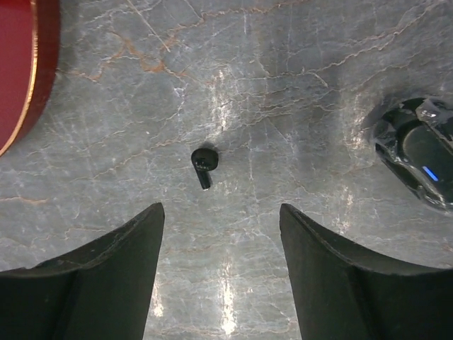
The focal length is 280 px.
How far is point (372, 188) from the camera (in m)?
0.17
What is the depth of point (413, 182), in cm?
14.3
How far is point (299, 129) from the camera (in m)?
0.17
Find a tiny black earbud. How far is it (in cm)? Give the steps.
Pixel: (205, 159)
Edge pixels: (196, 171), (218, 162)
Size in the image = √((218 − 196)² + (171 − 162)²) = 24 px
Actual size ≈ 1.5 cm
Distance from the camera = focal length × actual size / size in the image = 280 × 1.5 / 24 = 17.5 cm
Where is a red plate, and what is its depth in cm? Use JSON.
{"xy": [37, 33], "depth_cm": 16.0}
